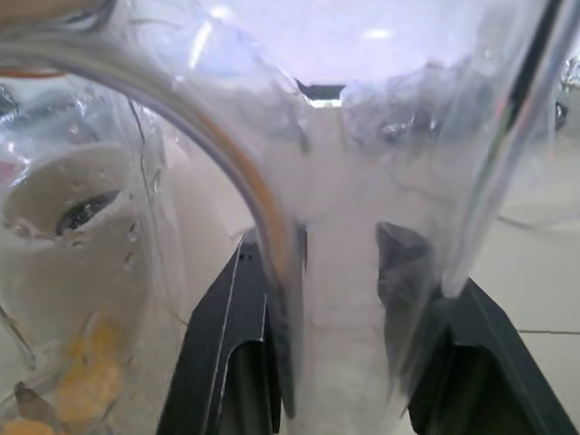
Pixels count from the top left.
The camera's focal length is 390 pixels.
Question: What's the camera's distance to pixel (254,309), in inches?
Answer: 2.7 in

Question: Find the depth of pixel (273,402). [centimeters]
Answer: 6.9 cm

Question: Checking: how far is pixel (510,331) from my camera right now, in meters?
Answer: 0.069 m

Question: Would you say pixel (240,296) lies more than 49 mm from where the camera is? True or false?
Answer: true

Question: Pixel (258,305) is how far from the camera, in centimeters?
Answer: 6.9 cm

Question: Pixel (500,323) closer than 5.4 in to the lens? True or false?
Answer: true

